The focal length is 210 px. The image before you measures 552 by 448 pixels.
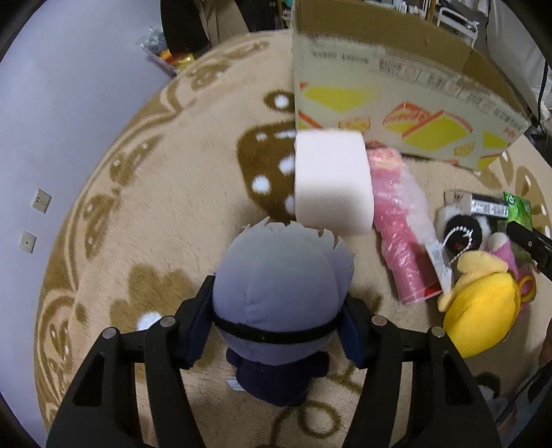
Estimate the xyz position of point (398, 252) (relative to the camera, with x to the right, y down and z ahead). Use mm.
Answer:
(91, 20, 134)

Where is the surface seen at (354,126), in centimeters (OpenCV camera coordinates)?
(6.8, -8.3, 15.5)

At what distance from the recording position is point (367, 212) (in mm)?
121

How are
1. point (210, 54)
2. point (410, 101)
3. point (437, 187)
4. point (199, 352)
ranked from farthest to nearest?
point (210, 54)
point (437, 187)
point (410, 101)
point (199, 352)

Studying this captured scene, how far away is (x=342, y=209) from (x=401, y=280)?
0.071 m

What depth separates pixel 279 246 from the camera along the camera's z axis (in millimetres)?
88

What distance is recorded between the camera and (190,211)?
182 millimetres

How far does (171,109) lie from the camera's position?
26.1cm

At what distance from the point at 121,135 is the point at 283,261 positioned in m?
0.353

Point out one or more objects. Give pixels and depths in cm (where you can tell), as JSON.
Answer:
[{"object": "open cardboard box", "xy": [396, 86], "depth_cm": 10.3}, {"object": "black-and-white plush", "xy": [462, 231]}, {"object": "yellow plush", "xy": [483, 310]}, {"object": "beige plush rug", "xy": [179, 214], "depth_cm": 18.2}, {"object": "small plush doll", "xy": [276, 286], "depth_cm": 8.0}, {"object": "pale pink roll-shaped cushion", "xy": [333, 179], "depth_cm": 12.7}]

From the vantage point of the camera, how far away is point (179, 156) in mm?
204

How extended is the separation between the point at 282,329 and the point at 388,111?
16.3 centimetres

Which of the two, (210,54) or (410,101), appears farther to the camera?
(210,54)

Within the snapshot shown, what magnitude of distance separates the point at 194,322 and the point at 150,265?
0.402 feet

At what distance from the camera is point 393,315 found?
0.136m

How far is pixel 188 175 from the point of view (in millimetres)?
194

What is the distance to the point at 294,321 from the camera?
76 mm

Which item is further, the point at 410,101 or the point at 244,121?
the point at 244,121
